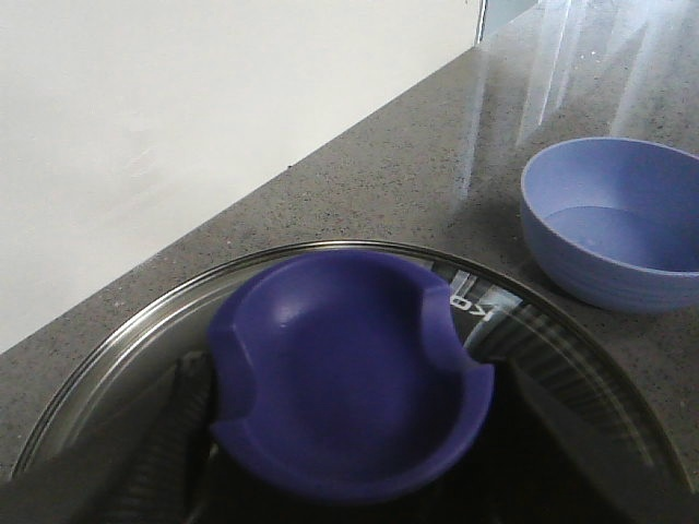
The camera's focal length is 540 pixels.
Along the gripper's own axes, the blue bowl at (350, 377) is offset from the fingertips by 0.0 cm right, 0.4 cm up and 0.0 cm back.
